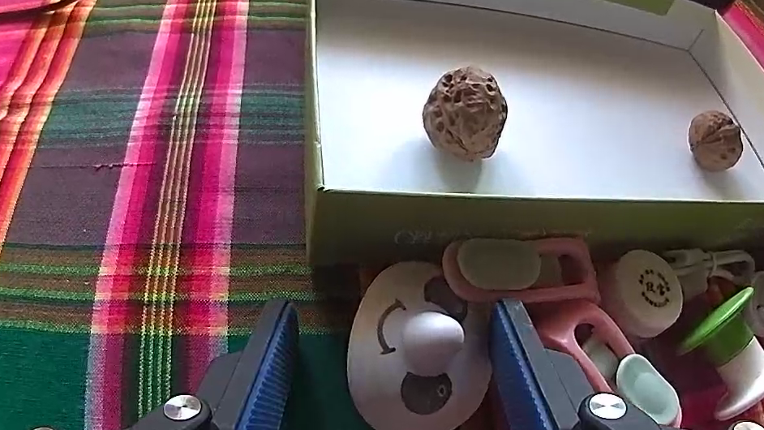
In relation to the knob, is the green-and-white spool right or left in the image? right
Along the horizontal axis of the image, is the green-and-white box near (x=555, y=212) left or right of the knob? right
Should the green-and-white box near (x=555, y=212) go down or up in the frame in order to reach the green-and-white spool? down
To get the knob to the green-and-white box near (x=555, y=212), which way does it have to go in the frame: down or up? up
Is the knob slimmer than 3.2 centimetres? Write 1 for yes and 0 for no. 1
